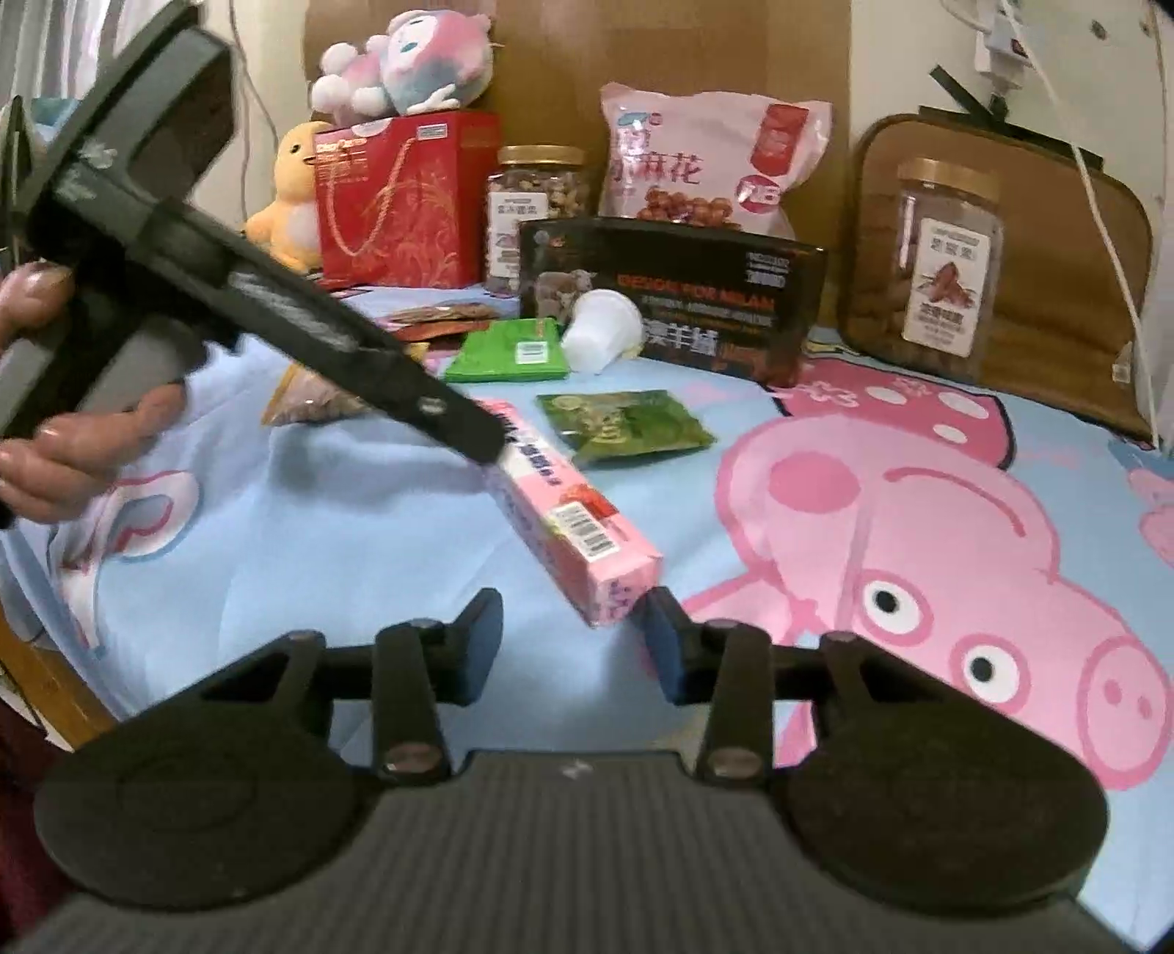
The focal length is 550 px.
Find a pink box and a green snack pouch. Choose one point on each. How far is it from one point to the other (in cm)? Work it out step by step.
Pink box: at (596, 558), depth ~ 14.5 cm
Green snack pouch: at (625, 422), depth ~ 24.7 cm
Offset across the image ~ 4.9 cm
Depth offset = 24.7 - 14.5 = 10.2 cm
Distance = sqrt(offset across the image**2 + depth offset**2) = sqrt(4.9**2 + 10.2**2) = 11.3 cm
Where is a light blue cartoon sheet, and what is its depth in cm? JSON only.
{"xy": [1012, 534], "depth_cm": 18.3}
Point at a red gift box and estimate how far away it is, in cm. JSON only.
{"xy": [401, 187], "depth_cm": 49.6}
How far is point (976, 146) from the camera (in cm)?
35.0
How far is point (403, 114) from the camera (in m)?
0.48
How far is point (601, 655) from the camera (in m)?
0.15
